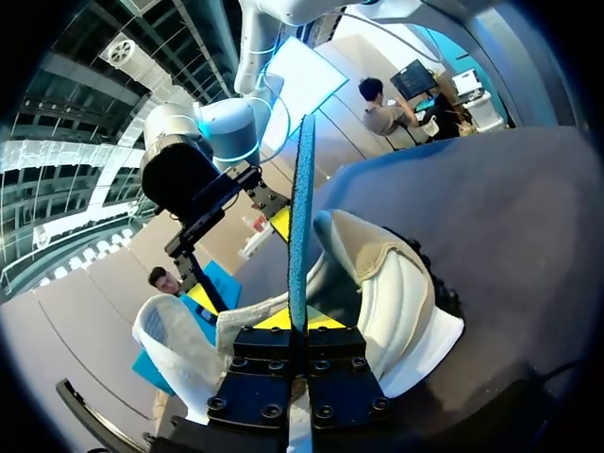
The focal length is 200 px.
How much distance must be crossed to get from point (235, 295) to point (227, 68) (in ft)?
21.741

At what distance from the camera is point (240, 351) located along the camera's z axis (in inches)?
2.89

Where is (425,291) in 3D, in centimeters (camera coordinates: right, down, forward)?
(6.7, 3.2, 8.8)

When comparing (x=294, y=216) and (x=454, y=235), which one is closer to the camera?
(x=294, y=216)

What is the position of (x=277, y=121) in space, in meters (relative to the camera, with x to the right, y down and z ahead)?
(-0.212, -1.042, 1.682)

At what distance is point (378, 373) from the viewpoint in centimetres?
7.9

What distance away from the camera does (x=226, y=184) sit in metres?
0.189

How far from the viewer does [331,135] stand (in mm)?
1957

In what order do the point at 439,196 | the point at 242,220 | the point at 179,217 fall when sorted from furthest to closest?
the point at 242,220, the point at 439,196, the point at 179,217

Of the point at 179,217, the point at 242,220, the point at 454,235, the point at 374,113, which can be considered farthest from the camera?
the point at 242,220

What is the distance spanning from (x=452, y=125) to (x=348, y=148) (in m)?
1.242

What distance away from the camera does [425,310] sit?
3.42 inches

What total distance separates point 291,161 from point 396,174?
1.875 meters

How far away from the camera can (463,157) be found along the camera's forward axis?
0.219m

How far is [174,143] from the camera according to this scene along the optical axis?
13.2cm

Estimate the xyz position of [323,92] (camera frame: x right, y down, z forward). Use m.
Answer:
(0.192, -1.169, 1.374)

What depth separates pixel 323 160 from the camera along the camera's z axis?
80.84 inches

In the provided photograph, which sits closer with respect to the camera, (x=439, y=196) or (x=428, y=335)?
(x=428, y=335)

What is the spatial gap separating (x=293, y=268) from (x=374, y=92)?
1.813 m

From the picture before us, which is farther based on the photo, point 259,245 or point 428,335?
point 259,245

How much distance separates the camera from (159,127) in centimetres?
20.6

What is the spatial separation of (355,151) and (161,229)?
8.449 feet

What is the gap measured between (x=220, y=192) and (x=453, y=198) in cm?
27.4
